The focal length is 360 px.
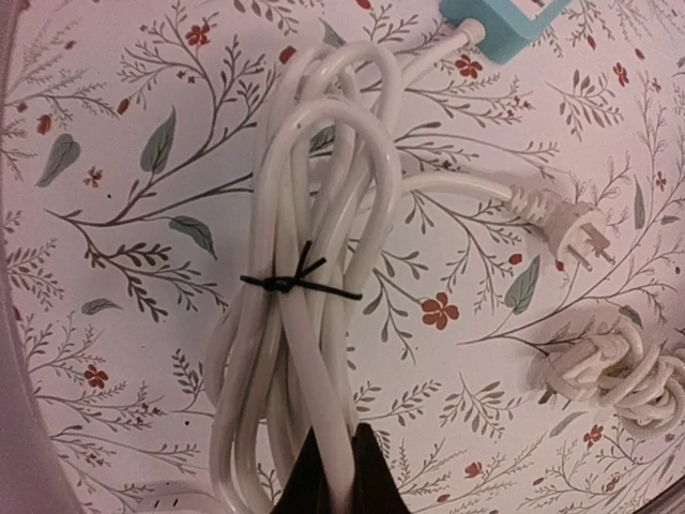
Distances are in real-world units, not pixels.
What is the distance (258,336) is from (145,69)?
0.478 ft

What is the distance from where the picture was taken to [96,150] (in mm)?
149

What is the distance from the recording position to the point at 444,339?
17.2cm

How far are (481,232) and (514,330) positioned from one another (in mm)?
56

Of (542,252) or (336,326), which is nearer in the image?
(336,326)

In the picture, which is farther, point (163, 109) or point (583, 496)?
point (583, 496)

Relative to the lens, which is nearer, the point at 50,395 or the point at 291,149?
the point at 291,149

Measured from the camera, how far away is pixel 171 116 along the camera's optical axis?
15.3cm

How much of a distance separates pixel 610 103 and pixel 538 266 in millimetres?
123

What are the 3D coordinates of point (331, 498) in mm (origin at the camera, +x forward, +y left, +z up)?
(65, 2, -52)

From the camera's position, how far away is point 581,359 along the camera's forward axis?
16.2 centimetres

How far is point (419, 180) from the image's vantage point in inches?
6.18

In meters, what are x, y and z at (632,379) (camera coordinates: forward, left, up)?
(0.149, -0.162, -0.071)

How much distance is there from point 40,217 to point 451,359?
227 mm

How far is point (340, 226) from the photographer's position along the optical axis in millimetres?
107

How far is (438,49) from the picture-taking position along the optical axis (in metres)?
0.147

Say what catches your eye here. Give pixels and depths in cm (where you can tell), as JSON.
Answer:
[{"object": "teal power strip", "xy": [503, 21], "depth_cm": 13.9}, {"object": "white two-prong plug", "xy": [573, 238], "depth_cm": 16.4}, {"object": "knotted cable", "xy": [610, 369]}]

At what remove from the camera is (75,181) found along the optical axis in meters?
0.149
